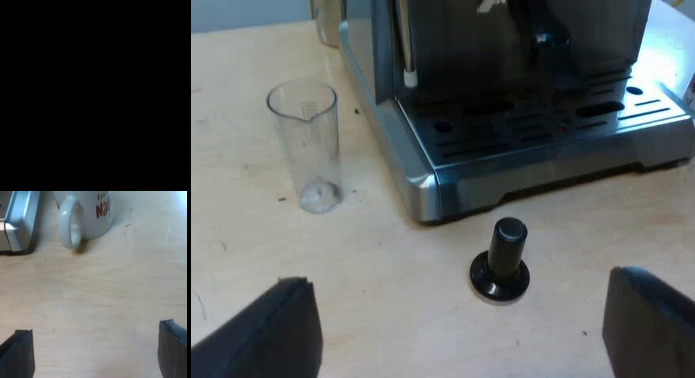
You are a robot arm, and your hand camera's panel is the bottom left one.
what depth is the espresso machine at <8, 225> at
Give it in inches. about 13.1 inches
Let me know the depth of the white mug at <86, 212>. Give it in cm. about 32.9 centimetres
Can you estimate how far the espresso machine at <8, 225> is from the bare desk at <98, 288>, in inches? about 6.0 inches
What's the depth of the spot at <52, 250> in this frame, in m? about 0.371 metres
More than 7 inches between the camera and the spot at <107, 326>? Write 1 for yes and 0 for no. 1
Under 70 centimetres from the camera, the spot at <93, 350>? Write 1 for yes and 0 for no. 1
